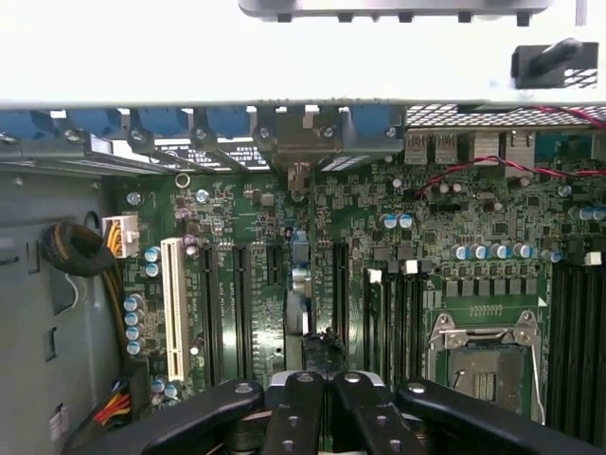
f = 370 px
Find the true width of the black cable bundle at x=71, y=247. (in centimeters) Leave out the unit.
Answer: 3.1
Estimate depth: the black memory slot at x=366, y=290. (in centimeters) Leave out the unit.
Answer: 23.6
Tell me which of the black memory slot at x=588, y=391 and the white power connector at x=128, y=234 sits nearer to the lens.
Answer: white power connector
